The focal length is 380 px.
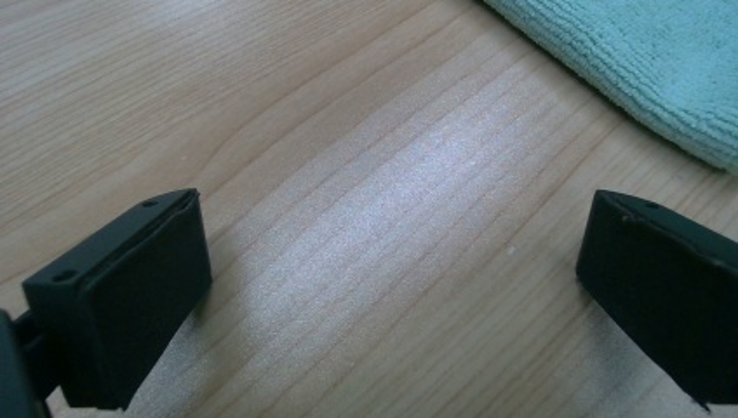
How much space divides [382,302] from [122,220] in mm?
58

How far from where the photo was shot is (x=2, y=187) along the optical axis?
0.104 meters

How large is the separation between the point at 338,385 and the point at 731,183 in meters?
0.123

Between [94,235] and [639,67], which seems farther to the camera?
[639,67]

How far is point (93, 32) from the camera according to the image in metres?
0.127

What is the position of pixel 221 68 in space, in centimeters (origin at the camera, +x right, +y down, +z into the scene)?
(-4.7, -4.5, 12.1)

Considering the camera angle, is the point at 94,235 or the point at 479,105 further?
the point at 479,105

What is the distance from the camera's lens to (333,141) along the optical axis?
0.365ft

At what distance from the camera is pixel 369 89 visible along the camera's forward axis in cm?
11.9

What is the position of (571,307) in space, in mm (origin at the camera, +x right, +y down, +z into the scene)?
(51, 24, 94)

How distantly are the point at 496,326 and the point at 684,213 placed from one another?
64mm

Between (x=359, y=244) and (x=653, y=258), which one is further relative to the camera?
(x=359, y=244)

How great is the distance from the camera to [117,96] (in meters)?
0.117

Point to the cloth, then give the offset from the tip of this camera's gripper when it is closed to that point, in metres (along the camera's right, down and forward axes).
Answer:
(643, 60), offset (0.081, -0.042, 0.010)

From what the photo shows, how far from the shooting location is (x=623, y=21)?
4.88 inches

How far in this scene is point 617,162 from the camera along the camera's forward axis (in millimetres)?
110

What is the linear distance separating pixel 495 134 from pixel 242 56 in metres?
0.084

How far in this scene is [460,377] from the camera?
0.287 ft
